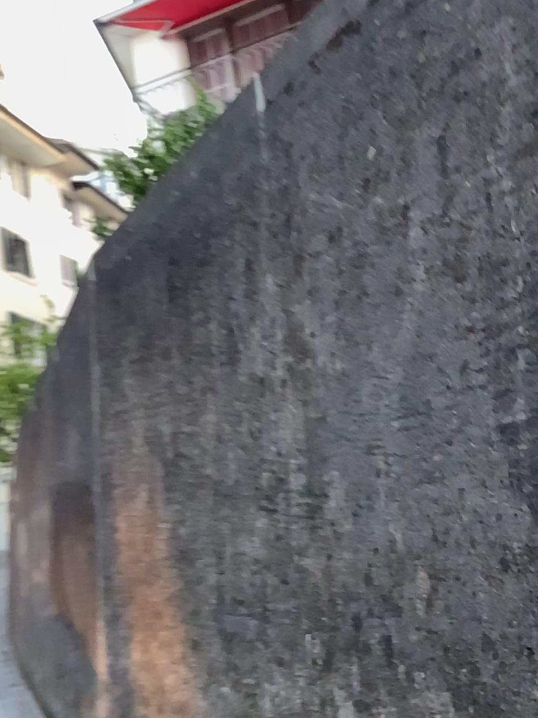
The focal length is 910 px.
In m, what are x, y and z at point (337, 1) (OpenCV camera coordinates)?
(0.20, -1.07, 2.75)

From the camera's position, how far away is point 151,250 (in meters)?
3.93

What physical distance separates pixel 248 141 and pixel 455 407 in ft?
4.71

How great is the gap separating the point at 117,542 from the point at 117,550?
4cm

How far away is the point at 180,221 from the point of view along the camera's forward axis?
3.67 meters

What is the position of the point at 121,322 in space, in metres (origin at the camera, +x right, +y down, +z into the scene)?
(-0.69, -0.17, 4.23)

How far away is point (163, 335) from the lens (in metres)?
3.73

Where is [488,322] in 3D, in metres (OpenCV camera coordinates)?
(0.52, -0.09, 2.17)

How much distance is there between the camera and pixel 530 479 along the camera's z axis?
6.66ft

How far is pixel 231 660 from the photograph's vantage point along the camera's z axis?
3.09 metres

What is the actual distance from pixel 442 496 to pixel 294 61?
5.06 feet

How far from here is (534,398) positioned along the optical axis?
2.03m

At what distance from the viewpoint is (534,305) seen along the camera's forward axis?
6.72ft

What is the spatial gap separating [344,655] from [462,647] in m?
0.48

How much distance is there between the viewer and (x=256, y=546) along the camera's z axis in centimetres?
300

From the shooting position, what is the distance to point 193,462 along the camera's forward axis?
3420 millimetres
